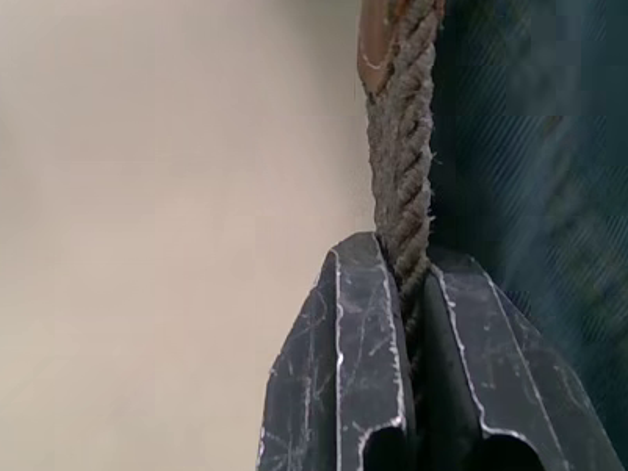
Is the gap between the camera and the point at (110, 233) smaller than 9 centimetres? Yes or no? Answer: no
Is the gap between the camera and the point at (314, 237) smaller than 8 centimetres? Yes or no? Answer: no
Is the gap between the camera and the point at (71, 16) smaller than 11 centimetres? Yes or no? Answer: no
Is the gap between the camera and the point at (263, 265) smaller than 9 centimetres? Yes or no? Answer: no
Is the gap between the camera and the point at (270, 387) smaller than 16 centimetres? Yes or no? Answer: yes
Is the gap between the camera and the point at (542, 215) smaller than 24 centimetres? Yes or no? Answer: yes
